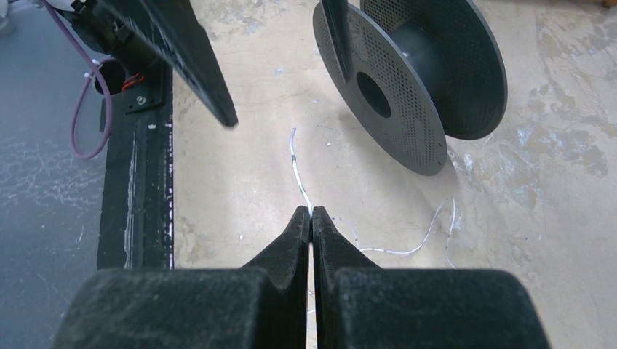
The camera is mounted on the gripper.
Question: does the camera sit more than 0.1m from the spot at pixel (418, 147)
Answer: Yes.

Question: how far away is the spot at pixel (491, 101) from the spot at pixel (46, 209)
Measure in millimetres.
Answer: 610mm.

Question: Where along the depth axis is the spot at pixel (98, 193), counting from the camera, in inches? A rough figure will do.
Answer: 18in.

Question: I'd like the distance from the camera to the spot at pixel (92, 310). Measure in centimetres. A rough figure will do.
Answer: 3cm.

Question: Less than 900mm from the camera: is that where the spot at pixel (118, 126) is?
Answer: Yes.

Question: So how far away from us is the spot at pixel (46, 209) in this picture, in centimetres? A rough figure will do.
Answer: 48cm.

